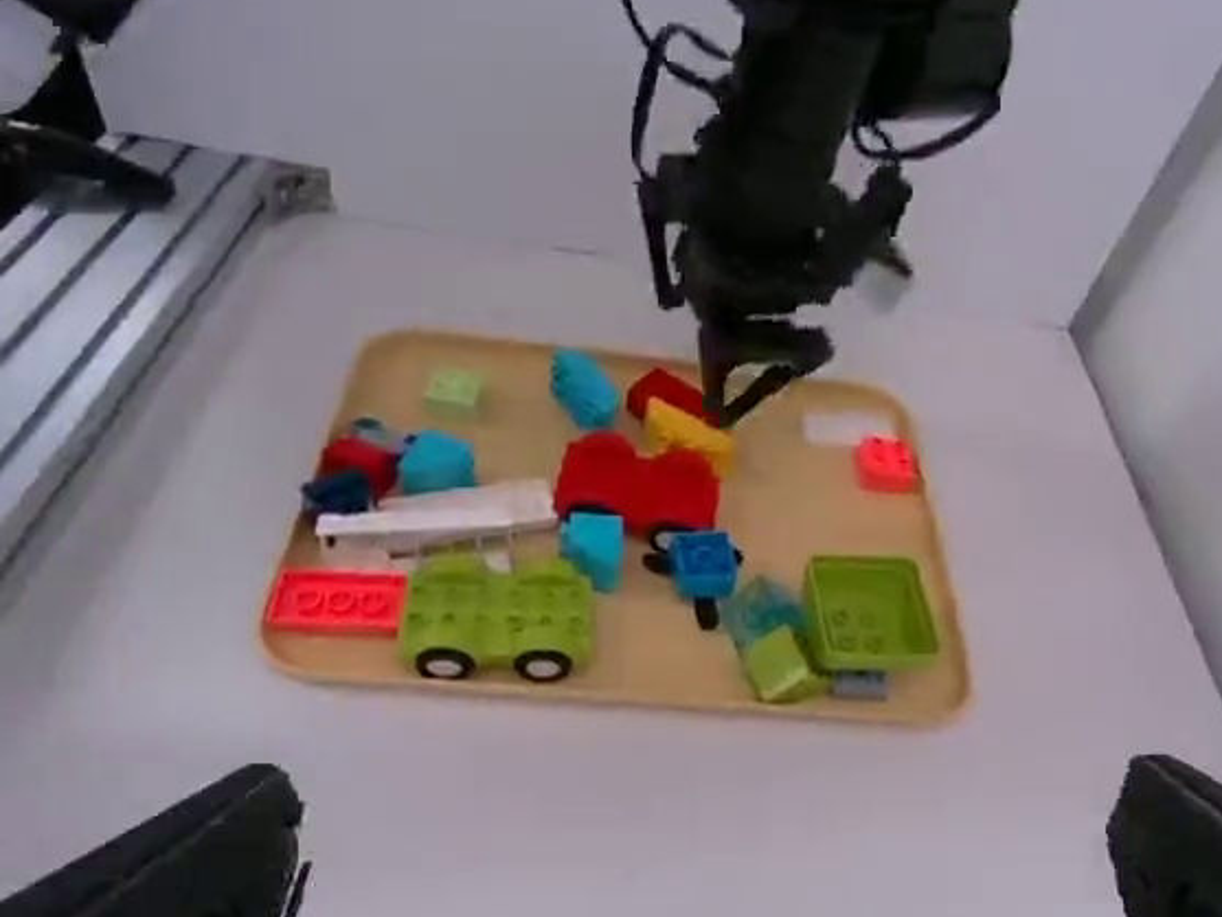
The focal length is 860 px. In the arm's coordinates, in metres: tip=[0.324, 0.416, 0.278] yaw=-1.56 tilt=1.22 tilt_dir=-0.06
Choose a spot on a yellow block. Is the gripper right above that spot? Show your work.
Yellow block: pixel (687, 431)
Spot straight below the gripper: below the picture
Error right in the picture ≈ 0.038 m
Error up in the picture ≈ 0.359 m
Picture right, in the arm's axes = (cos(yaw), sin(yaw)) = (cos(-1.56), sin(-1.56)) = (0.011, -1.000)
Picture up, in the arm's axes = (-sin(yaw), cos(yaw)) = (1.000, 0.011)
Move = error right × picture right + error up × picture up = 0.038 × (0.011, -1.000) + 0.359 × (1.000, 0.011) = (0.359, -0.034) m
Goal = tip + move = (0.324, 0.416) + (0.359, -0.034) = (0.683, 0.382) m
Distance to move = √(0.359² + (-0.034)²) = 0.361 m
Lined up (within 0.02 m)? 0.361 ≥ 0.02, so no
